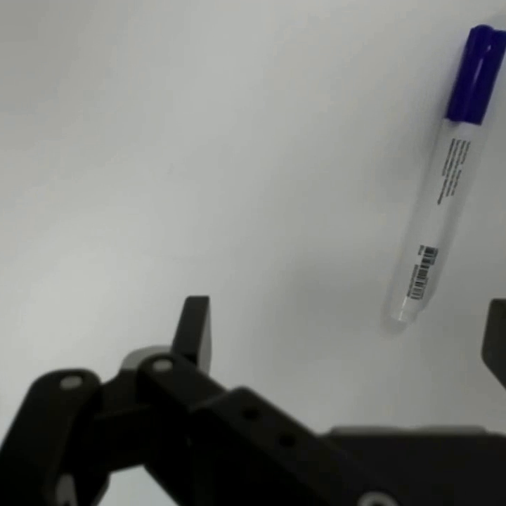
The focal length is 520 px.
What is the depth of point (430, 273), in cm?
23.8
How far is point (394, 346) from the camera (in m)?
0.265
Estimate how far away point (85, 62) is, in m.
0.251
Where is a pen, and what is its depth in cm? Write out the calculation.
Pixel: (440, 199)
Opposite edges: (401, 323), (494, 29)
Size in pixels = √((494 - 401)² + (323 - 29)²) = 308 px
Physical size ≈ 13.3 cm
Distance = focal length · physical size / size in pixels = 520 · 13.3 / 308 = 22.5 cm
